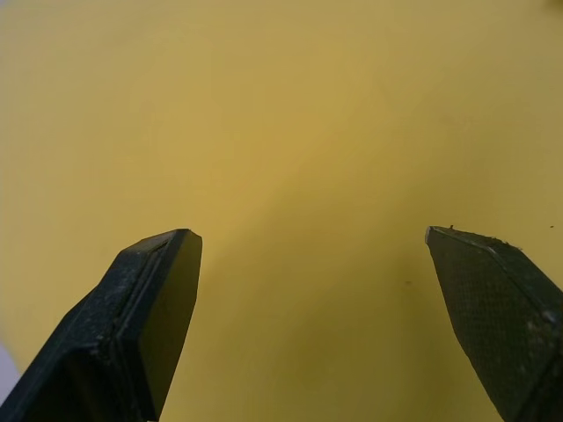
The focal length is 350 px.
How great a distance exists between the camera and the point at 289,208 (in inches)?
5.45

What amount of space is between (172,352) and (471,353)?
6.6cm

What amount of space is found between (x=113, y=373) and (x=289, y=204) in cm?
9.3

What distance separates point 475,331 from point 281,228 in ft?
0.244

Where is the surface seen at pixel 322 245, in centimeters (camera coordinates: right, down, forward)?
(1.4, 1.2, 12.4)

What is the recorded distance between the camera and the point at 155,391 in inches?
2.52

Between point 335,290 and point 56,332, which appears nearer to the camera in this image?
point 56,332

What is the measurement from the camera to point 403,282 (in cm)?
9.9

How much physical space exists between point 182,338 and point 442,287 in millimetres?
68

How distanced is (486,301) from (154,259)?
0.070 metres

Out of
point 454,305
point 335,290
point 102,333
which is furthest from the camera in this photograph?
point 335,290

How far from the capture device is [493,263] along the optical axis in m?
0.070

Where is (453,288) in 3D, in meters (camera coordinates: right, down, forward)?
(0.043, 0.019, 0.087)

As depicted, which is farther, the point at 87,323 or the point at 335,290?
the point at 335,290

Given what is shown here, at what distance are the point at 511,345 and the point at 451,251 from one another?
27 mm

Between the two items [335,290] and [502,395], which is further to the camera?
[335,290]

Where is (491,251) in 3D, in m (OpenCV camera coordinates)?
(0.043, 0.008, 0.072)

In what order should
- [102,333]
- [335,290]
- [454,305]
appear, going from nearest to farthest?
[102,333]
[454,305]
[335,290]

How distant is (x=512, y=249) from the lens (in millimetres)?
72

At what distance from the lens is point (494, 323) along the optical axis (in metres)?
0.070

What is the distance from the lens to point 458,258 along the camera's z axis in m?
0.083

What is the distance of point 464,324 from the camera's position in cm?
8.1

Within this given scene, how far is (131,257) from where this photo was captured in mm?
73
